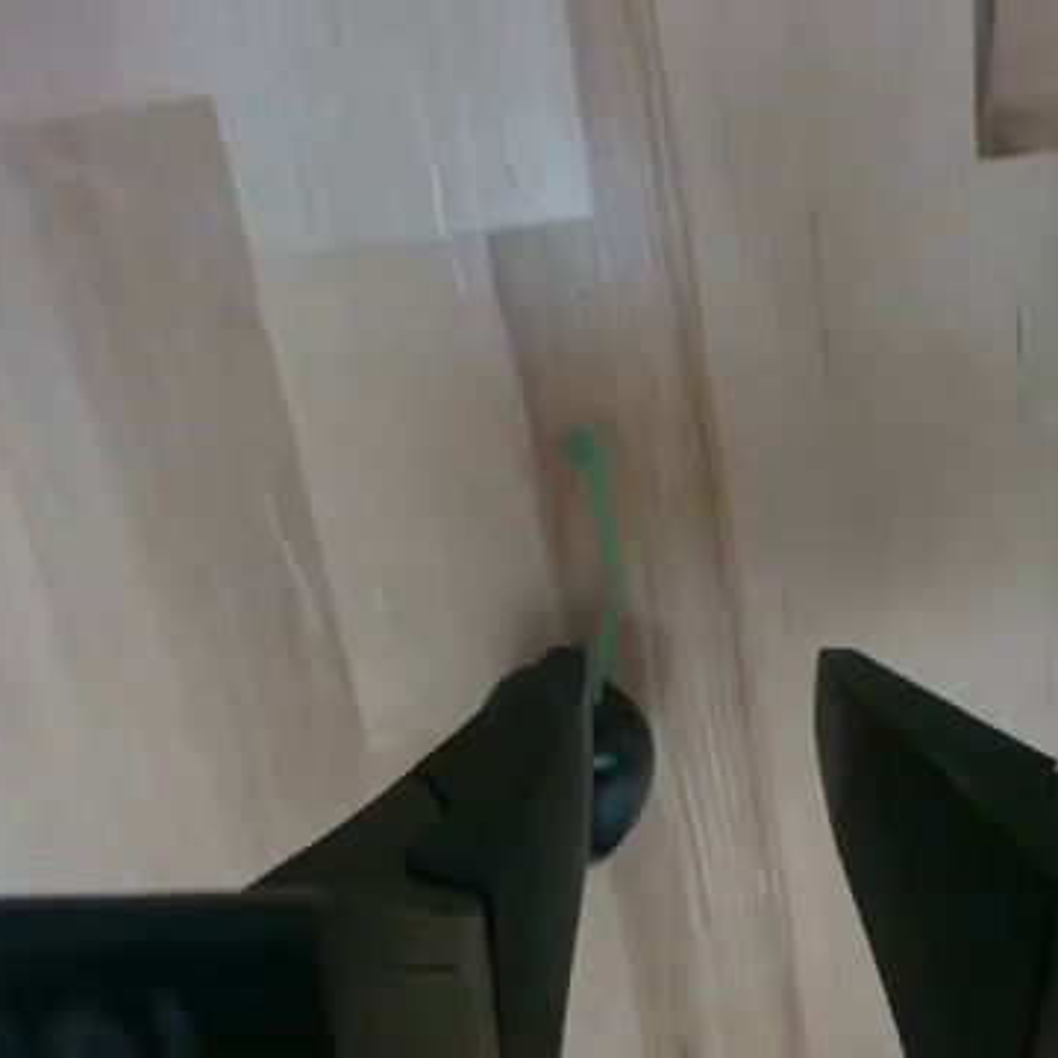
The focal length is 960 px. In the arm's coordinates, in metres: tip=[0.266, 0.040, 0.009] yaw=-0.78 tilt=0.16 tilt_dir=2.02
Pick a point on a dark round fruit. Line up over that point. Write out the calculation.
Dark round fruit: pixel (618, 771)
Spot straight below the gripper: (740, 618)
Error right in the image ≈ -0.015 m
Error up in the image ≈ -0.018 m
Image right, in the arm's axes = (cos(yaw), sin(yaw)) = (cos(-0.78), sin(-0.78)) = (0.711, -0.703)
Image up, in the arm's axes = (-sin(yaw), cos(yaw)) = (0.703, 0.711)
Move = error right × image right + error up × image up = -0.015 × (0.711, -0.703) + (-0.018) × (0.703, 0.711) = (-0.023, -0.002) m
Goal = tip + move = (0.266, 0.040) + (-0.023, -0.002) = (0.243, 0.038) m
Length of the move = √((-0.023)² + (-0.002)²) = 0.023 m
Lined up before moving (within 0.02 m)? 0.023 ≥ 0.02, so no
